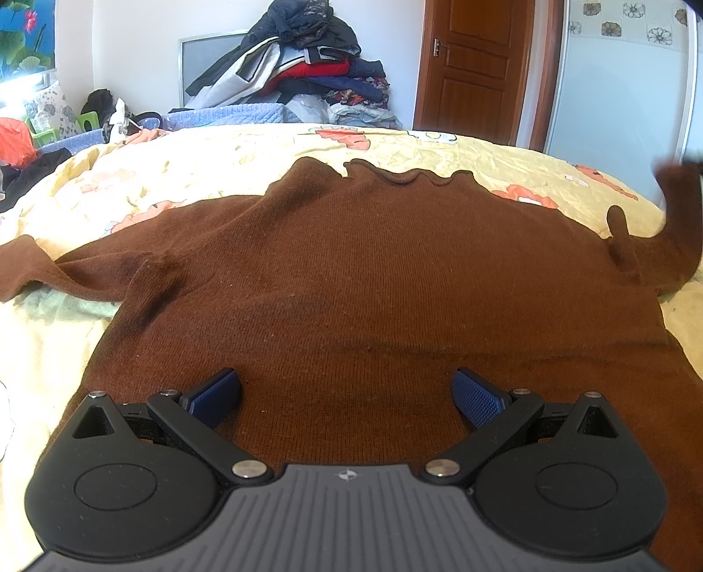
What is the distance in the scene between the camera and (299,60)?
1484mm

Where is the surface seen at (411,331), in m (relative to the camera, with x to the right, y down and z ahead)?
(0.032, 0.019, 0.161)

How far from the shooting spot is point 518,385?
0.138 m

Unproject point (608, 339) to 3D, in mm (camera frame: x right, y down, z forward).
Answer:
(170, 30, 162)

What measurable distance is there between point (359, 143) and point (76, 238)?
409 mm

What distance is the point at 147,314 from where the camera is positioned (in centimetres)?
14.6

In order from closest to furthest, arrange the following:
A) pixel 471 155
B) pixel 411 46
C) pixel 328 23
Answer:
pixel 471 155 → pixel 328 23 → pixel 411 46

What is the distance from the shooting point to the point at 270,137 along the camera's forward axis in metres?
0.492

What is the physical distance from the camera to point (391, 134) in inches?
21.81

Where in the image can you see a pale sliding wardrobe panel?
(624, 88)

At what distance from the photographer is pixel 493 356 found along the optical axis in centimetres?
15.2

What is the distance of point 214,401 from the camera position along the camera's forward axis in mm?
104

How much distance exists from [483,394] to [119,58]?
3066mm

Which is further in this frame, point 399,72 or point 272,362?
point 399,72

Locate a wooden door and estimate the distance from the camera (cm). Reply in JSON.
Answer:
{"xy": [475, 66], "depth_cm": 188.7}

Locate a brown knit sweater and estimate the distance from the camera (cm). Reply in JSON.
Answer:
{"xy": [352, 273], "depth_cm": 19.1}

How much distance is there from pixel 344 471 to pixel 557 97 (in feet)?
5.503

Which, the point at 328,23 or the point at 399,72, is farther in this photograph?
the point at 399,72

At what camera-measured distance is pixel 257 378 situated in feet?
0.438

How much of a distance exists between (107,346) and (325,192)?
221 mm

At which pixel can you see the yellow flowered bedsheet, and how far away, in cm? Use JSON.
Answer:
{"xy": [246, 154], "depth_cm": 40.1}
